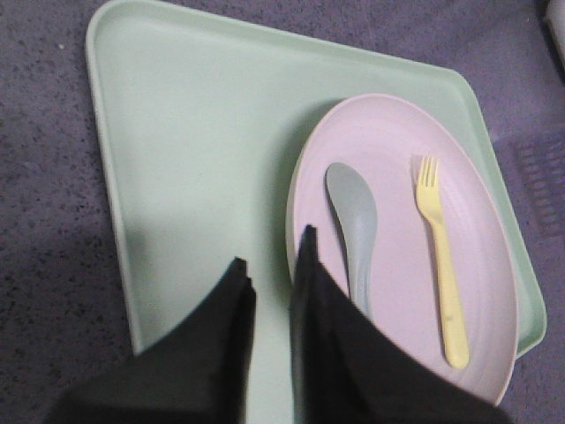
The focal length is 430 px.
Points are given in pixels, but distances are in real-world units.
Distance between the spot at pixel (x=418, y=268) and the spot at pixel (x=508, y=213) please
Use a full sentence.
The distance separating the spot at pixel (x=418, y=268) and the spot at pixel (x=508, y=213) is roughly 162 mm.
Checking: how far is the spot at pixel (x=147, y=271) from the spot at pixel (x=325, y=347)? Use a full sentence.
The estimated distance from the spot at pixel (x=325, y=347) to the spot at pixel (x=147, y=271) is 134 mm.
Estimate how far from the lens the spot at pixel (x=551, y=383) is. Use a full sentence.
From the lens, the spot at pixel (x=551, y=383) is about 397 mm away.
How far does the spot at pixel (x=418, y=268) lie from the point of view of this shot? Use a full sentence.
Seen from the camera, the spot at pixel (x=418, y=268) lies at a depth of 317 mm.
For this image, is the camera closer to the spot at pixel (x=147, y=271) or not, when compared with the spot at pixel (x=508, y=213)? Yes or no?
yes
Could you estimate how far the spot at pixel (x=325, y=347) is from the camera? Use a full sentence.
From the viewpoint of this photo, the spot at pixel (x=325, y=347) is 84 mm away.
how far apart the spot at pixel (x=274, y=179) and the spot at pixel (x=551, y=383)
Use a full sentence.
Taking depth into account, the spot at pixel (x=274, y=179) and the spot at pixel (x=551, y=383) are 338 mm apart.
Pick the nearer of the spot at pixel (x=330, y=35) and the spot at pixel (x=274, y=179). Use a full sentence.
The spot at pixel (x=330, y=35) and the spot at pixel (x=274, y=179) differ in depth, and the closer of them is the spot at pixel (x=274, y=179).
